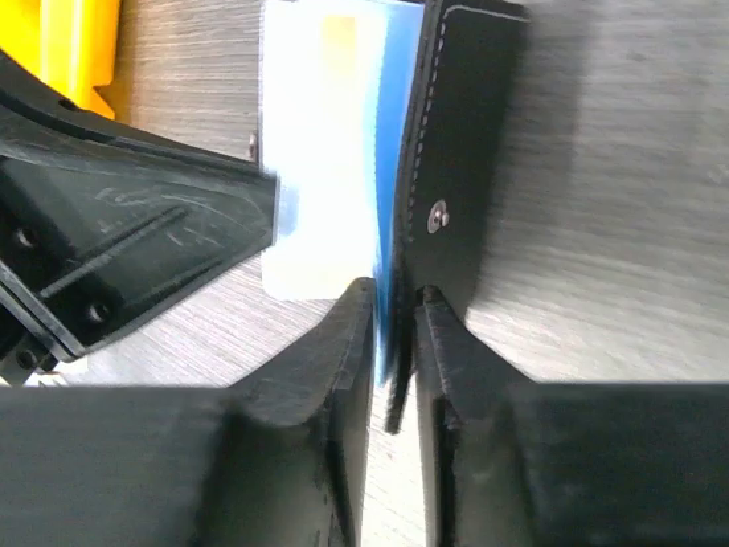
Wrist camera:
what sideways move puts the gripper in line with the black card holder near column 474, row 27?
Close to 0.020 m to the right.
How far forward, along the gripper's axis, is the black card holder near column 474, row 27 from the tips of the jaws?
0.045 m ahead.
